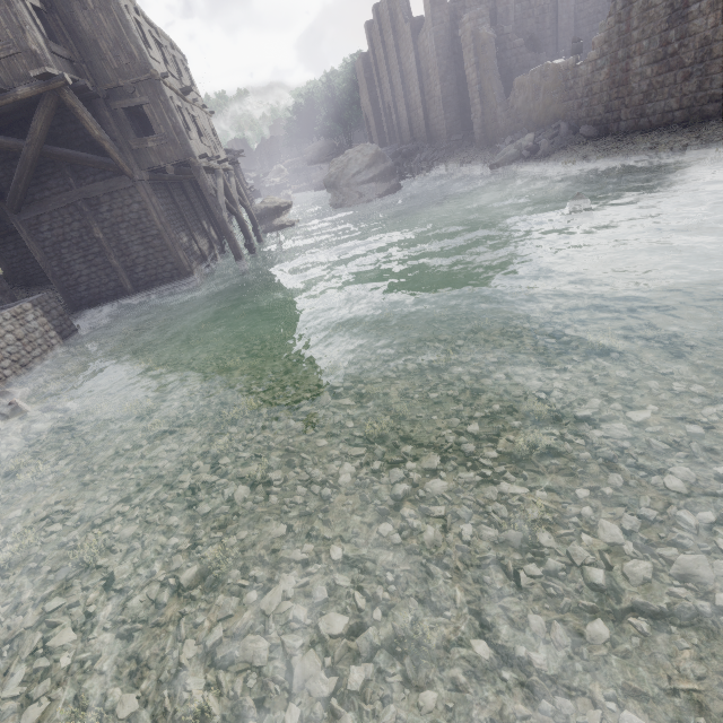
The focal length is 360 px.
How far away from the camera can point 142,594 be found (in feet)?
12.2

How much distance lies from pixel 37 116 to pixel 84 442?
11.9 m

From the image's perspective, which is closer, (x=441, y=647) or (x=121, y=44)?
(x=441, y=647)

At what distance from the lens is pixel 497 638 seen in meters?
2.74

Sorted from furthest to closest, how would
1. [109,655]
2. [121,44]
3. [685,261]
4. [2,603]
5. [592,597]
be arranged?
[121,44] → [685,261] → [2,603] → [109,655] → [592,597]

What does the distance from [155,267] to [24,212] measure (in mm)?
4739

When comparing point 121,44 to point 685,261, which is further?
point 121,44

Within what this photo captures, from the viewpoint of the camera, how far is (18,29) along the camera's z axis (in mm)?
10391

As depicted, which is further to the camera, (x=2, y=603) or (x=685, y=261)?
(x=685, y=261)

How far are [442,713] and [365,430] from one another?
10.1 feet

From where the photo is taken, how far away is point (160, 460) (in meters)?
5.61

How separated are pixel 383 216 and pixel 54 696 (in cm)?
2042

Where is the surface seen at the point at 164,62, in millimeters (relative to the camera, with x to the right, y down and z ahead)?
(-8256, -12515, 15141)

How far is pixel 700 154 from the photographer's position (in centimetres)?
1092

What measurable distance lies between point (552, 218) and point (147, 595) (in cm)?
1328

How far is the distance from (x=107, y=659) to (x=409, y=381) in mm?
4739

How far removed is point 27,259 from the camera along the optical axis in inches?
744

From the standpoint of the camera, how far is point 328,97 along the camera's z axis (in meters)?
61.2

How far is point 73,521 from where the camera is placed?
15.9ft

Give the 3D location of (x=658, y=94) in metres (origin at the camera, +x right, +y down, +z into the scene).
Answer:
(11.20, -10.09, 13.65)

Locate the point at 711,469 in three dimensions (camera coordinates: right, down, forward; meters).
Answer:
(3.33, 1.03, 3.44)

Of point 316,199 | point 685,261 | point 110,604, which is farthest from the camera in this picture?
point 316,199

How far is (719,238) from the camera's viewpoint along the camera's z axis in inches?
287
